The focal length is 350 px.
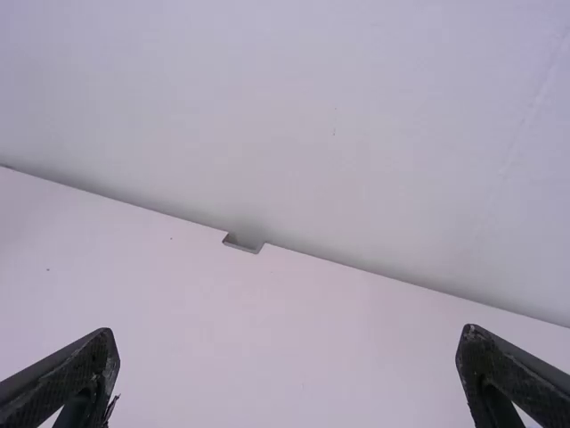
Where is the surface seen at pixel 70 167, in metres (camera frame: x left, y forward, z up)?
(0.423, 0.681, 0.100)

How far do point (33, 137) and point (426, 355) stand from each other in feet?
2.55

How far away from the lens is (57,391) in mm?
71

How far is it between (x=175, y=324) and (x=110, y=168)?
35.6 cm

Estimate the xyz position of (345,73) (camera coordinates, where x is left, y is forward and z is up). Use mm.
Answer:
(-70, 415, 172)

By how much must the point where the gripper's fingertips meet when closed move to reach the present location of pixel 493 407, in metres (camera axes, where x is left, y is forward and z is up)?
(-0.048, -0.014, -0.009)

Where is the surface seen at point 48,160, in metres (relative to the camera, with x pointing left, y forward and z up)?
(0.476, 0.692, 0.114)

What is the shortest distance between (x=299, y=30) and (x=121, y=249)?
0.41 metres

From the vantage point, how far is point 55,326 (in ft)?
1.39

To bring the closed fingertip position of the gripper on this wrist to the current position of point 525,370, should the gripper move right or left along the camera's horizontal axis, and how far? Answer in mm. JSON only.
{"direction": "right", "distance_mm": 46}

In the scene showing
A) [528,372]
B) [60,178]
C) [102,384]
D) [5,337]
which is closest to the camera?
[528,372]

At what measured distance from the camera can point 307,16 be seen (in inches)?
15.60

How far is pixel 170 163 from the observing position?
58.8cm

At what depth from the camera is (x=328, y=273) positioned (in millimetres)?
530

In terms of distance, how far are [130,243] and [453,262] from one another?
0.49 m

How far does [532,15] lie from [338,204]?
0.982 ft

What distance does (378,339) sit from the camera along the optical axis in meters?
0.44

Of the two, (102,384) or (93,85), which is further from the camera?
(93,85)

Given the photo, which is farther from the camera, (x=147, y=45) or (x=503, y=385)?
(x=147, y=45)

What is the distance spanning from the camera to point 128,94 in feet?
1.77

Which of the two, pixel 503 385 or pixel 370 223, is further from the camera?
pixel 370 223

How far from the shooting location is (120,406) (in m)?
0.36

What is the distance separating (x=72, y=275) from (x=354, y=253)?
1.370 ft

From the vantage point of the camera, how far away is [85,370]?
80mm

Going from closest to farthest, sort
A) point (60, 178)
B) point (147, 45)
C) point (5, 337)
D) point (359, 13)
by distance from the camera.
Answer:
1. point (359, 13)
2. point (5, 337)
3. point (147, 45)
4. point (60, 178)

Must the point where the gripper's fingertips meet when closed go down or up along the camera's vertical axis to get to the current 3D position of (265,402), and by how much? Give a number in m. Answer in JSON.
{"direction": "down", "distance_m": 0.161}

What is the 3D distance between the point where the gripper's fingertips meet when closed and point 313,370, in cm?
33.8
